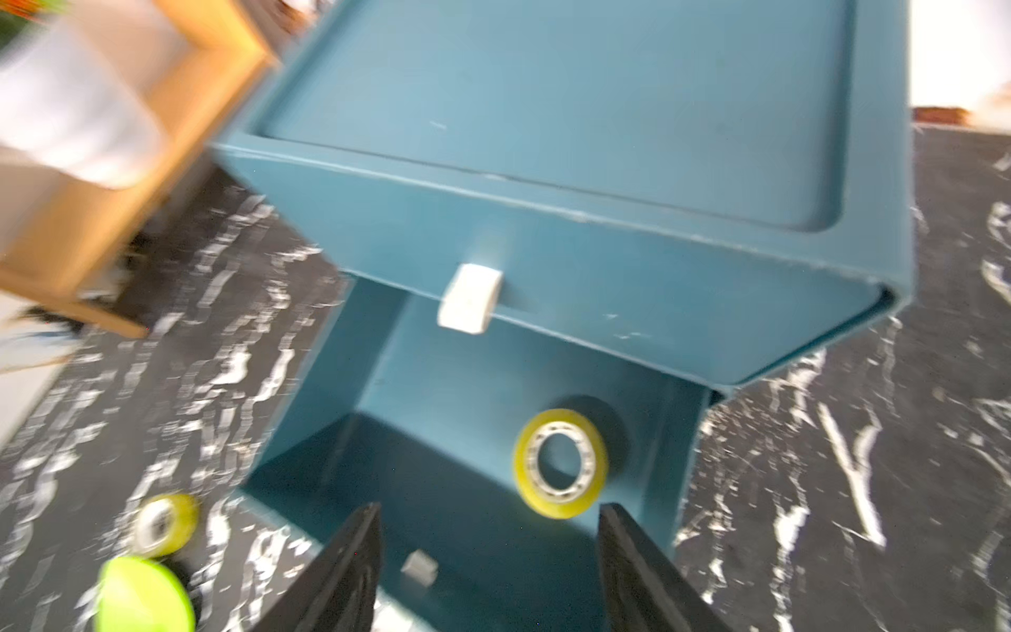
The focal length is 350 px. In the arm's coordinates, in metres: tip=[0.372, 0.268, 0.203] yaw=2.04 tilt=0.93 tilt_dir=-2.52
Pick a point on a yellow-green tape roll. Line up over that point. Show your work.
Yellow-green tape roll: pixel (561, 462)
Spot straight below the gripper: (532, 514)
Gap right in the picture ≈ 0.017 m
Gap up in the picture ≈ 0.024 m
Picture right, in the arm's axes = (cos(yaw), sin(yaw)) = (cos(2.04), sin(2.04)) = (-0.452, 0.892)
Picture up, in the arm's axes = (-sin(yaw), cos(yaw)) = (-0.892, -0.452)
Move = gap right × picture right + gap up × picture up = 0.017 × (-0.452, 0.892) + 0.024 × (-0.892, -0.452) = (-0.029, 0.004) m
Goal = tip + move = (0.372, 0.268) + (-0.029, 0.004) = (0.343, 0.272) m
Distance to move = √((-0.029)² + 0.004²) = 0.029 m
Lined up before moving (within 0.02 m)? 0.029 ≥ 0.02, so no
